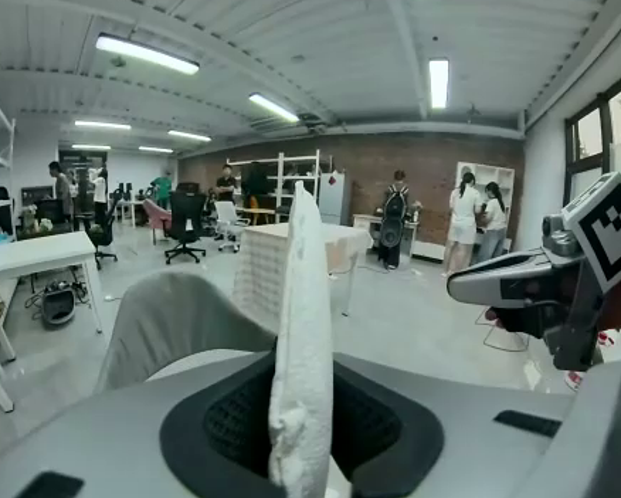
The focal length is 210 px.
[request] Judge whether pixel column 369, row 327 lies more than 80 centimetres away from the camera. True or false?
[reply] True.
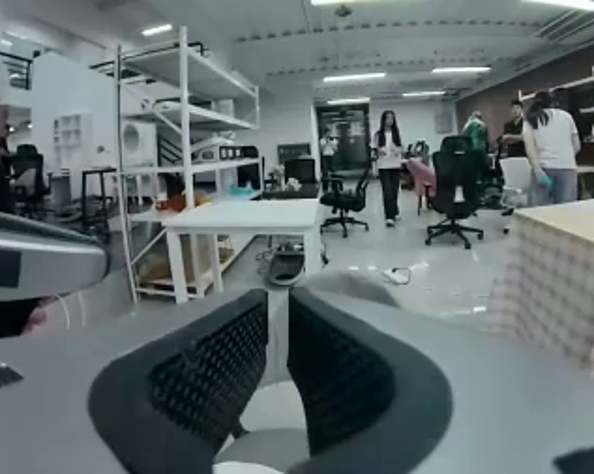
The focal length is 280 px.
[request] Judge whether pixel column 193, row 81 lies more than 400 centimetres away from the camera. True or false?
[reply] False.
